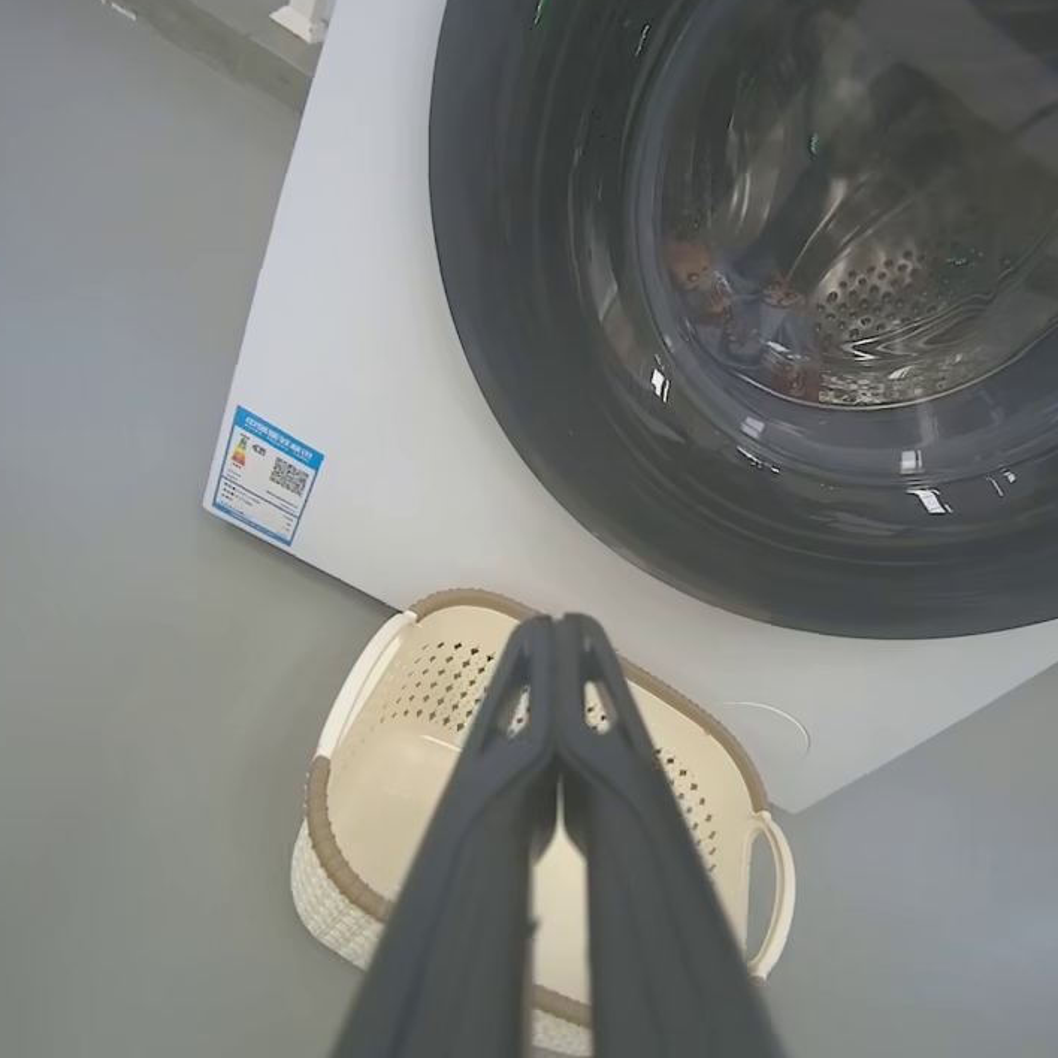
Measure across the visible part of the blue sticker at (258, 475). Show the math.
True span ≈ 7.1 cm
Endpoints: (218, 460), (308, 494)
Apparent span = √((308 − 218)² + (494 − 460)²) = 96 px
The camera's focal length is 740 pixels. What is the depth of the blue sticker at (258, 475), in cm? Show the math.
Depth = focal length × true span ÷ apparent span = 740 × 7.1 ÷ 96 = 54.7 cm
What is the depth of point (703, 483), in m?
0.423
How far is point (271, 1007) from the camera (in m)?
0.397
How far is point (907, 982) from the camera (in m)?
0.614
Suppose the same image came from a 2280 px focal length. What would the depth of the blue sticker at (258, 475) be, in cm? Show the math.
Depth = focal length × true span ÷ apparent span = 2280 × 7.1 ÷ 96 = 168.6 cm
